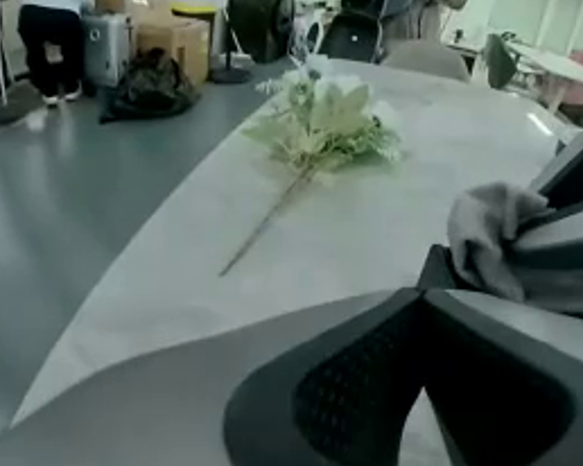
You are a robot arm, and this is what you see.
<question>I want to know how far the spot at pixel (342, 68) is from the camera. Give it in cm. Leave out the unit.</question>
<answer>78.5</answer>
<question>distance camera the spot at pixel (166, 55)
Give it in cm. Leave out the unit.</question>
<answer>220.7</answer>
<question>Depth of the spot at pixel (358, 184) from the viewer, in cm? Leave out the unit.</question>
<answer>40.1</answer>
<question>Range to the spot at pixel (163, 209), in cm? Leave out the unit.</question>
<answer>35.2</answer>
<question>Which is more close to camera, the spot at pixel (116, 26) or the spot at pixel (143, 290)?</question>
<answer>spot at pixel (143, 290)</answer>
